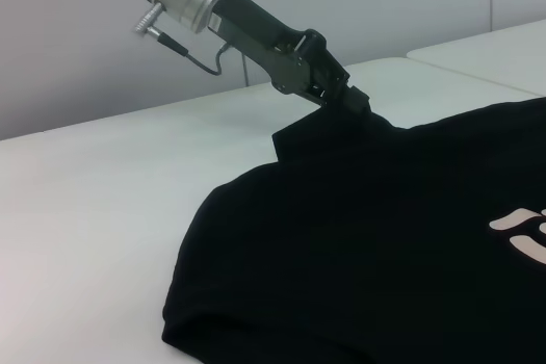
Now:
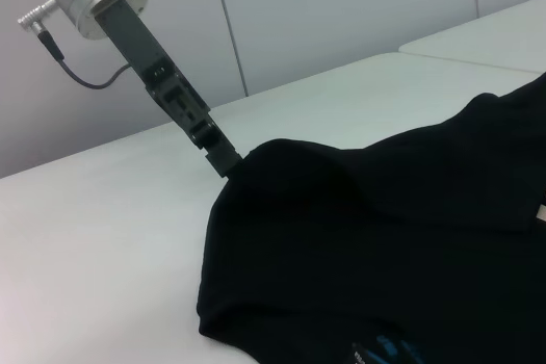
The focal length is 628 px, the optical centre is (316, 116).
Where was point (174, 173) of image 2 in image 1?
[162, 159]
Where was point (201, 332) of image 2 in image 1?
[164, 338]
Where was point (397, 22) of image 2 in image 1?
[408, 26]
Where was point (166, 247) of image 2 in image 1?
[143, 238]
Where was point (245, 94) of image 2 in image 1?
[246, 84]
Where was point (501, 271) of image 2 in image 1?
[483, 310]
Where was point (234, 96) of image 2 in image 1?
[234, 84]
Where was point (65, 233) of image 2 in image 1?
[42, 211]
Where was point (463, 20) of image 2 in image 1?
[475, 31]
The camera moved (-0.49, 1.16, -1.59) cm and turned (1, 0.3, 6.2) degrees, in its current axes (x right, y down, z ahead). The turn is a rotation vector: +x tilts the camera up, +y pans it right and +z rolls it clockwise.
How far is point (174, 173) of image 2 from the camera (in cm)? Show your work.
In image 1: (162, 159)
Lens distortion: small
Without the rotation = (162, 159) rotated by (-1, -0.3, -6.2) degrees = (164, 187)
Parallax in y = 187 - 173 = 14 px
Pixels from centre = 187 - 116 = 71 px
Depth = (focal length * move down - pixels from centre * move ahead) / parallax = (628 * 1.16 - 71 * (-1.59)) / 14 = (728.48 - (-112.89)) / 14 = 841.37 / 14 = 60.1 cm
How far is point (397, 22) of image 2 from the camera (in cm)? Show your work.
In image 1: (408, 26)
Lens distortion: small
Without the rotation = (408, 26) rotated by (-1, -0.3, -6.2) degrees = (395, 28)
Parallax in y = 28 - 22 = 6 px, too small to triangulate
Depth ≈ 96.9 cm
